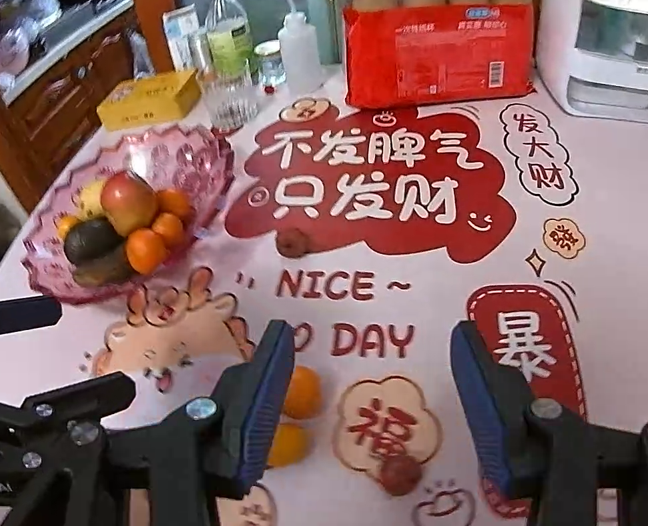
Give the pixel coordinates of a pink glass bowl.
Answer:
(184, 151)

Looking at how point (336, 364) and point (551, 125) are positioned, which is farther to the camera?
point (551, 125)

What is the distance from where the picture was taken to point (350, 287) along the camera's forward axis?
0.381 meters

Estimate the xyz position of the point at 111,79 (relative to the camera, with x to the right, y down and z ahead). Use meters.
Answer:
(-0.989, -0.794, 1.534)

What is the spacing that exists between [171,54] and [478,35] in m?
0.582

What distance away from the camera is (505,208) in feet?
1.351

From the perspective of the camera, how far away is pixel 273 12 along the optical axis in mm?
636

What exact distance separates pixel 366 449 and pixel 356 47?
477 millimetres

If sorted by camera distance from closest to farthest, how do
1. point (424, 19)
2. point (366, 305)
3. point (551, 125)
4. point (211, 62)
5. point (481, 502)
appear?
point (481, 502), point (366, 305), point (424, 19), point (551, 125), point (211, 62)

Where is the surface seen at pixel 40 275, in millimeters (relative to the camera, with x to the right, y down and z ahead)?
(-310, 21, 366)

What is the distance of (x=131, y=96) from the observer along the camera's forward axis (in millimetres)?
625

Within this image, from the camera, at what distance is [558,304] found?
1.084 ft

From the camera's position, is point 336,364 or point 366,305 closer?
point 336,364

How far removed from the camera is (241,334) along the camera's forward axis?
365 mm

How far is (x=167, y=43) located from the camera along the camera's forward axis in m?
0.686

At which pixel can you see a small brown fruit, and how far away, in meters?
(401, 475), 0.247 meters

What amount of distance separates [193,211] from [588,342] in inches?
16.93

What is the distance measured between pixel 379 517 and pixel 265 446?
225 mm

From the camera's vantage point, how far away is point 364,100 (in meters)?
0.548

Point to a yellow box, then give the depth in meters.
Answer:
(146, 101), 0.605 meters
